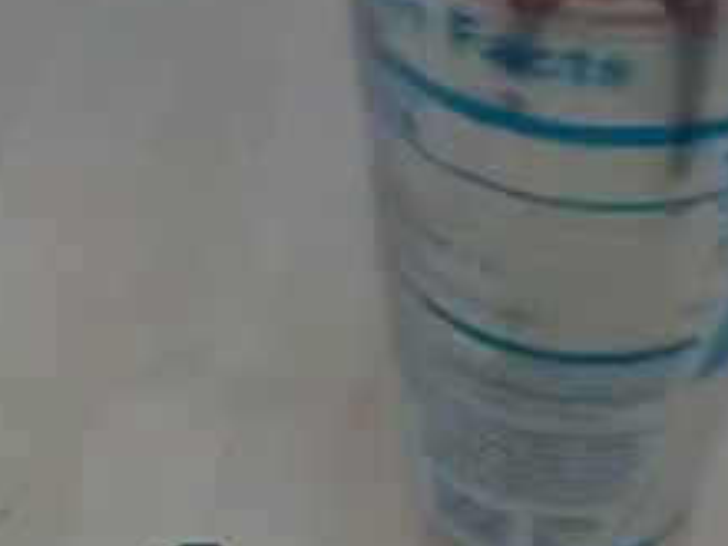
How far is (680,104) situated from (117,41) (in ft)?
0.668

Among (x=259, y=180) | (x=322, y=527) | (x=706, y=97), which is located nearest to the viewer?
(x=706, y=97)

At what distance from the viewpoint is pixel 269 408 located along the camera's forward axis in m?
0.210

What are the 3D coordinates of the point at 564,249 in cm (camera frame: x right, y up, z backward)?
(2.2, 0.2, -12.0)

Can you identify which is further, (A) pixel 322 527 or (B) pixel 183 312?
(B) pixel 183 312

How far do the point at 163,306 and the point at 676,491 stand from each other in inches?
4.47

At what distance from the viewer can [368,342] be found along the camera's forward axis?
0.716 ft

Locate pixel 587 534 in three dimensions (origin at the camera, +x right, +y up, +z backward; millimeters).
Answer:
(35, -42, -165)

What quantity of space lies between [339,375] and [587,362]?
0.285 feet

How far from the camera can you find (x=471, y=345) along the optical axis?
0.138 metres

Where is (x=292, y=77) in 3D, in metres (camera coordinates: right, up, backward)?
(-0.017, 0.046, -0.268)

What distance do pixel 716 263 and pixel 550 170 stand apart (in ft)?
0.086

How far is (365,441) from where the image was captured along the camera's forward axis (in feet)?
0.668

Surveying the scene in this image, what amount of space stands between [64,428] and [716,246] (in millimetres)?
137

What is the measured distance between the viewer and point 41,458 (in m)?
0.206

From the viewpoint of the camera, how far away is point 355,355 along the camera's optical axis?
0.216 m

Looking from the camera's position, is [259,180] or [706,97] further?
[259,180]

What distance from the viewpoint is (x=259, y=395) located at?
21.2 centimetres

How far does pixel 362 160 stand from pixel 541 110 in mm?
144

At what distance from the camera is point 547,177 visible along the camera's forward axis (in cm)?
11.3

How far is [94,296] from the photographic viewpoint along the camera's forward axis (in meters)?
0.230

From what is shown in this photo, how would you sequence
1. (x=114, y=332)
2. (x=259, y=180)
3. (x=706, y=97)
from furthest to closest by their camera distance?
1. (x=259, y=180)
2. (x=114, y=332)
3. (x=706, y=97)
